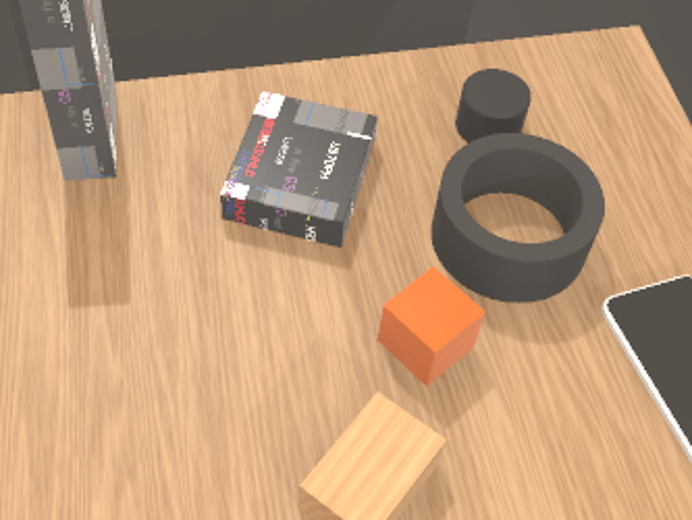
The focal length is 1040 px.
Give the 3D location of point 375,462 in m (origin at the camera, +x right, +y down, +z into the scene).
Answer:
(0.015, 0.111, 0.580)

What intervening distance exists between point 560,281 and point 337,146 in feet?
0.558

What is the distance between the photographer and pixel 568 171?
0.686m

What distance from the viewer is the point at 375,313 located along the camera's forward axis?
672 mm

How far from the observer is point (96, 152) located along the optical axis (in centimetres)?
69.5

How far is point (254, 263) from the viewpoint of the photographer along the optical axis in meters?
0.687

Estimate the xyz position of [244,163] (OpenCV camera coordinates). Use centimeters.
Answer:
(-6.9, -6.5, 69.6)

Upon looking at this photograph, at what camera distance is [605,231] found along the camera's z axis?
0.719 m

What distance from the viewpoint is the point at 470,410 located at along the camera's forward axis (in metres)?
0.638

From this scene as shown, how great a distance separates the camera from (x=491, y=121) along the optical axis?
0.728m

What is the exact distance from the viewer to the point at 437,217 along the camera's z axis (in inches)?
26.89

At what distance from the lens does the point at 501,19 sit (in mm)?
1722

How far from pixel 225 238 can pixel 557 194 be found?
0.224 meters

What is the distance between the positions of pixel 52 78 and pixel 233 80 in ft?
0.589

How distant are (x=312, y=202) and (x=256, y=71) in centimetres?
15.6

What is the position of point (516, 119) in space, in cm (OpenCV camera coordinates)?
(11.7, -9.7, 73.1)
